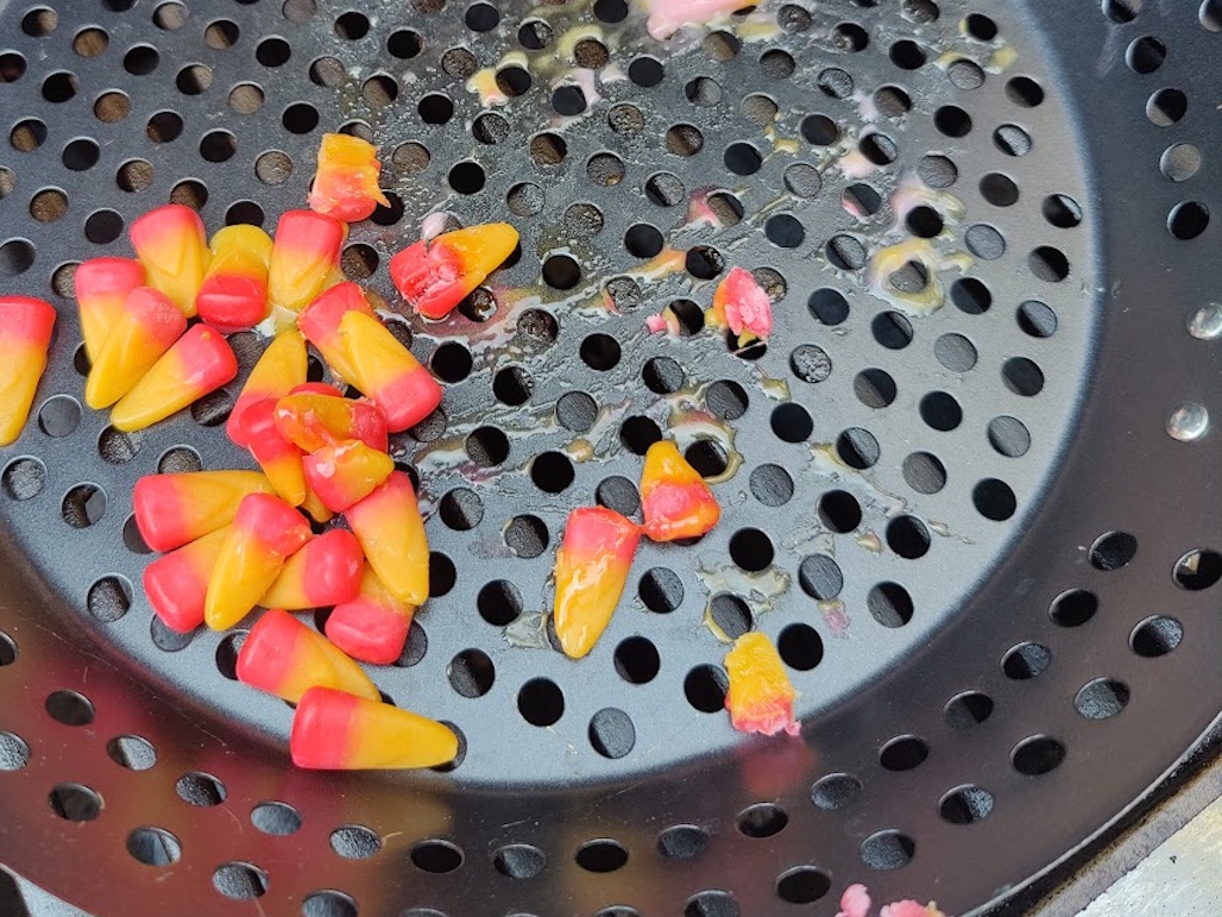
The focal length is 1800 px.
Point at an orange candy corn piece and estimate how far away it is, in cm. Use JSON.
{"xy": [365, 735], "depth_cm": 26.7}
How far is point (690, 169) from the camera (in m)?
0.311
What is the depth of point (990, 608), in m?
0.282
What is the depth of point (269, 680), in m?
0.273
